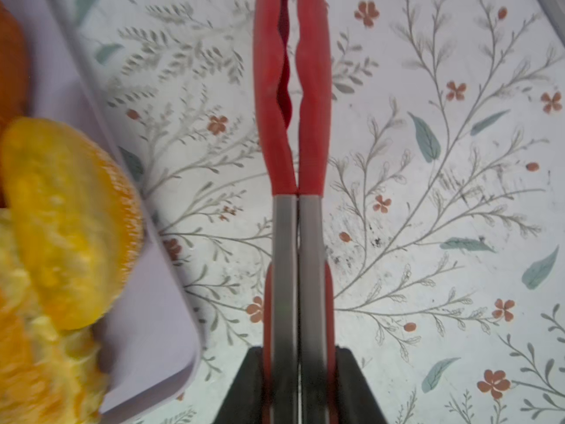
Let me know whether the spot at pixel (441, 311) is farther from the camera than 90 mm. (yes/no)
Yes
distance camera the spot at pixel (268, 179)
About 208 mm
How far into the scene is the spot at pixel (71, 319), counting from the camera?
About 174 mm
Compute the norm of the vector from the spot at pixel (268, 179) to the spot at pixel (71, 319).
About 136 mm
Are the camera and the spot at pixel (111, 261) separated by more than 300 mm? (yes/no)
No
